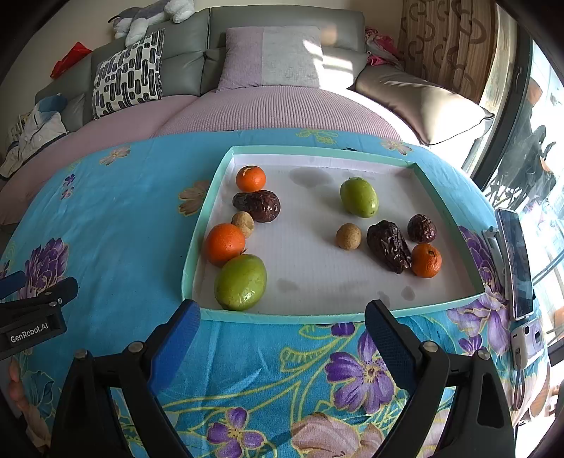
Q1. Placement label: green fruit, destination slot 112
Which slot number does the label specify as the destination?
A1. Slot 112

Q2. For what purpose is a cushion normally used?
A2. A cushion is normally used to provide comfort and support when sitting or reclining.

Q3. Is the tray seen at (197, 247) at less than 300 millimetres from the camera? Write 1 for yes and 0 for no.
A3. 1

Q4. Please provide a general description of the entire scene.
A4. A tray holding fruits and other small rounded items rests on a blue, floral-patterned cloth. Black gripper parts are visible at the edges of the foreground. Behind the cloth is a sofa with several cushions, with a curtain and a window to the right.

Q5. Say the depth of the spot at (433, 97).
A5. about 415 millimetres

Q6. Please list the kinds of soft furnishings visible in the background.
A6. Sofa, cushions, curtain

